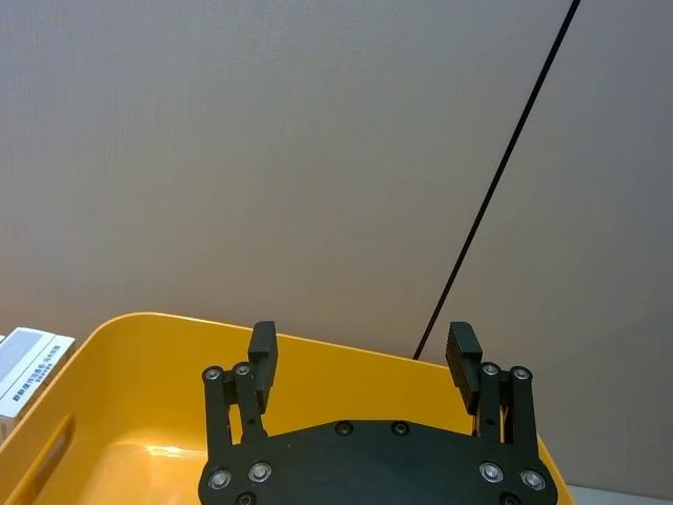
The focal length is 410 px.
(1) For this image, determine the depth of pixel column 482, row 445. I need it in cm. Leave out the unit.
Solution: 11.4
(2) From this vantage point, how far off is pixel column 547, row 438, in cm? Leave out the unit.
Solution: 36.9
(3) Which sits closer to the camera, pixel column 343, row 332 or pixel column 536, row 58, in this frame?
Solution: pixel column 536, row 58
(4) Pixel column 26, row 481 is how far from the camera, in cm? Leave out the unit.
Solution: 20.3
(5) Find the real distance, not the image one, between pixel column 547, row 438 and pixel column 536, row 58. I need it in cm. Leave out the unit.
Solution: 32.0
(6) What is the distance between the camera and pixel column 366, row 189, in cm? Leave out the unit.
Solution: 25.5
